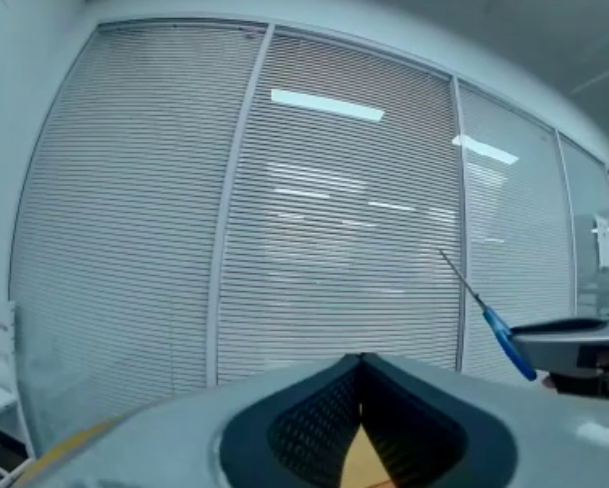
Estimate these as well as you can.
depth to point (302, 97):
104.4 centimetres
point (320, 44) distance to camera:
108.9 centimetres
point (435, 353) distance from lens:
96.7 centimetres
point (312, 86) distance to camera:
105.3 centimetres
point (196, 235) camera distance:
95.6 centimetres
